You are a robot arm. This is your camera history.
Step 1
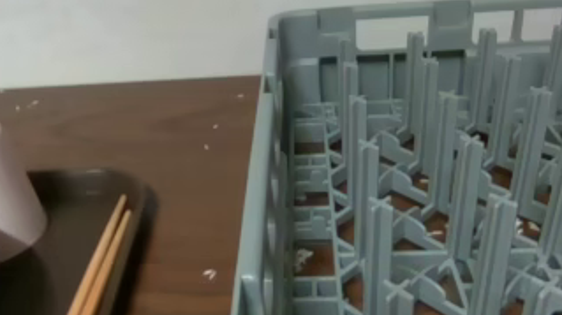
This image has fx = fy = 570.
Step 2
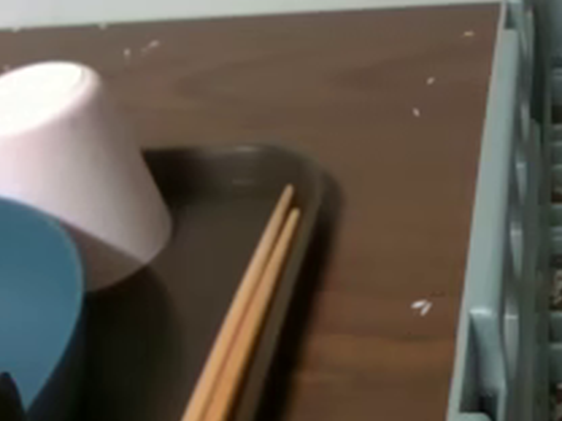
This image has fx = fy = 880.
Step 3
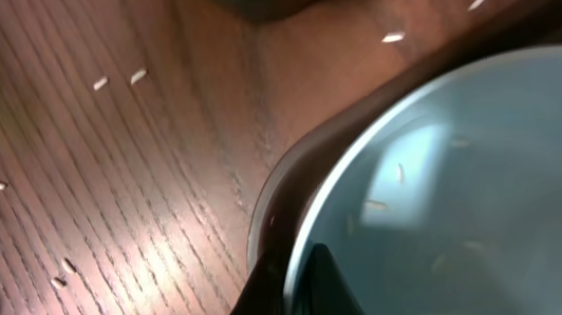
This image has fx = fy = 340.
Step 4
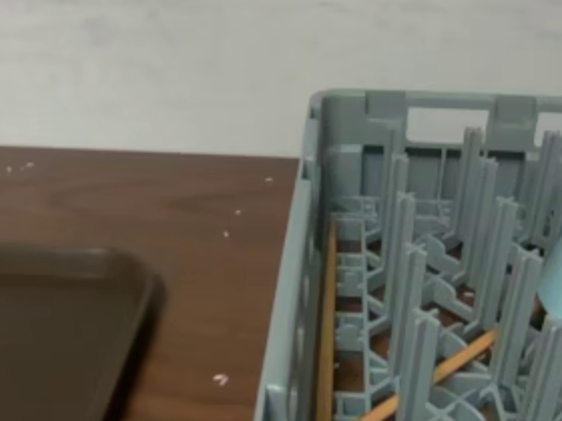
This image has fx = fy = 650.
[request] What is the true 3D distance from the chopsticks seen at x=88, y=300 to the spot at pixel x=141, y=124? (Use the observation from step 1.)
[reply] 0.240 m
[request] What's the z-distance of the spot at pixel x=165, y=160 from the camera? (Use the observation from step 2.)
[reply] 0.467 m
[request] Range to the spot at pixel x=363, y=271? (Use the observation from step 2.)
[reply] 0.383 m
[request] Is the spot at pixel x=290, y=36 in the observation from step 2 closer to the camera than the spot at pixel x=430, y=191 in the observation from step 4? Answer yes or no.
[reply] no
